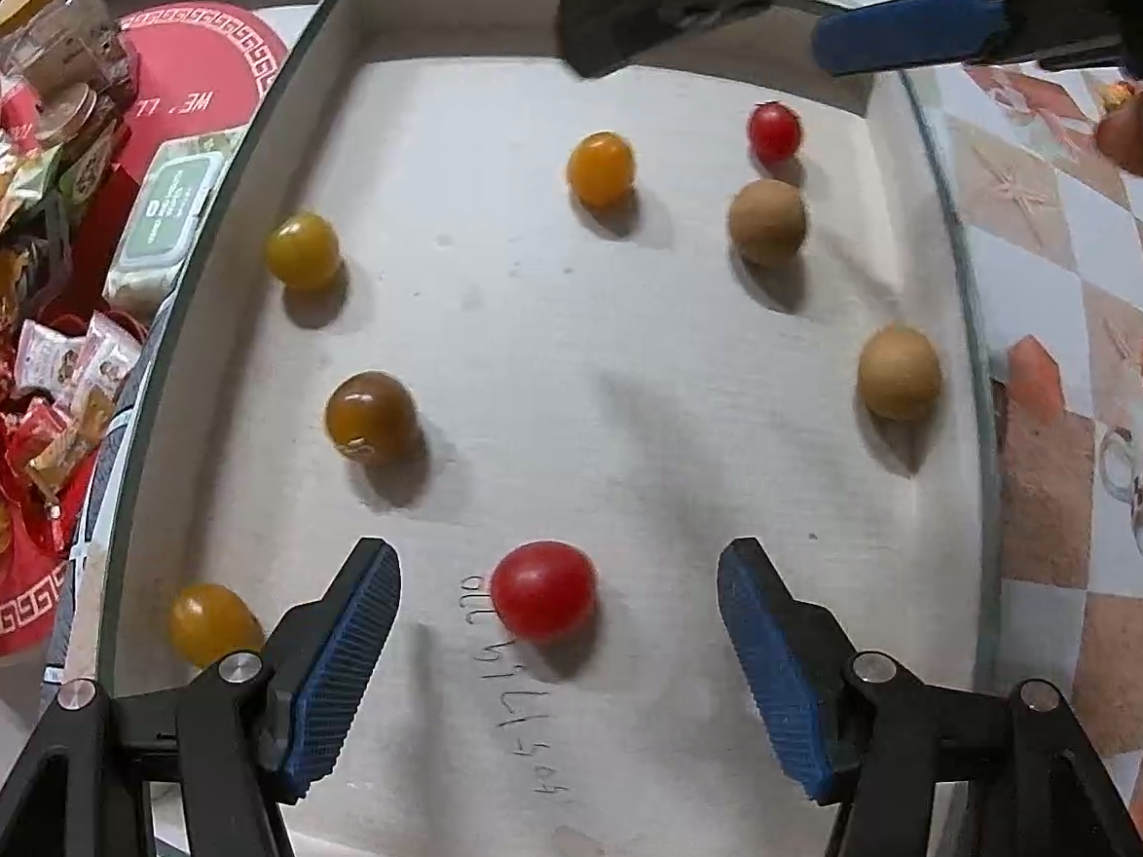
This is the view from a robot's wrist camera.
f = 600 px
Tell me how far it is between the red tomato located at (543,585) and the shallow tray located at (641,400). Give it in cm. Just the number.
6
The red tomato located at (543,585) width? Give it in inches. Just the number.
1
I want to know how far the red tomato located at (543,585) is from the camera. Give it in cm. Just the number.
12
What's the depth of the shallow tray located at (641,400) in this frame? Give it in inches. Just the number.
6
